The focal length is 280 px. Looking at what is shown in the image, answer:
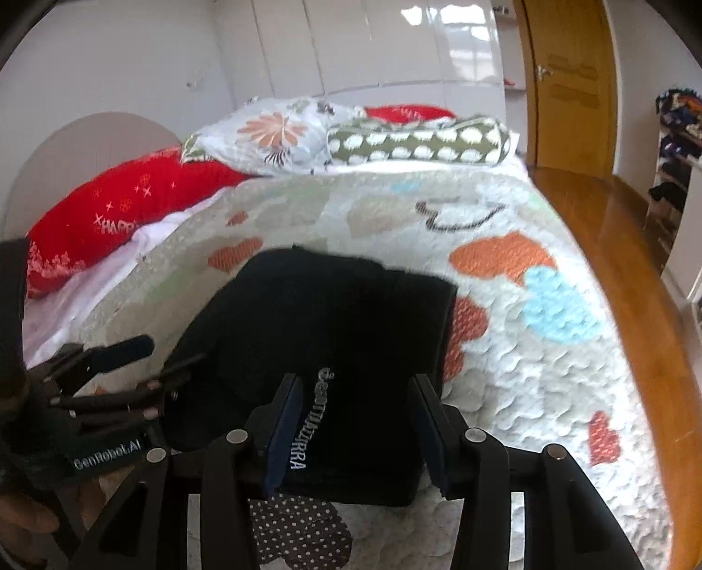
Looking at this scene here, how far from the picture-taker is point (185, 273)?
15.07 inches

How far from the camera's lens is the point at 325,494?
12.0cm

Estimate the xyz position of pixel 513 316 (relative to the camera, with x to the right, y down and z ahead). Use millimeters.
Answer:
(132, 23, 203)

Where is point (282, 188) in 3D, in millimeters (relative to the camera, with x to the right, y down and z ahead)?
(-146, -208, 572)

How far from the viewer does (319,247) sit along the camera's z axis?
351 millimetres

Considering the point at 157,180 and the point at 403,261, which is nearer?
the point at 403,261

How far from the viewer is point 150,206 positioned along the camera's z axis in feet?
2.10

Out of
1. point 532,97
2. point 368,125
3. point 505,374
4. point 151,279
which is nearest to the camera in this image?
point 505,374

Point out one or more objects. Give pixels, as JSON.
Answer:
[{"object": "wardrobe", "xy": [422, 34]}]

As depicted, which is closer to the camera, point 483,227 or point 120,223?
point 483,227

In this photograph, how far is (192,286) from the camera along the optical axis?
1.134ft

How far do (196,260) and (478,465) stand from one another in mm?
458

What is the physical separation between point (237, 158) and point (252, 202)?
0.22 metres

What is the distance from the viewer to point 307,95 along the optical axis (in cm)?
185.9

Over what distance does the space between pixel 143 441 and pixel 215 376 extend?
0.263ft

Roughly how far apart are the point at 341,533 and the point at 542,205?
48.9 centimetres

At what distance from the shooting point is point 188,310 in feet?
0.99

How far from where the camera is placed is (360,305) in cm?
17.9
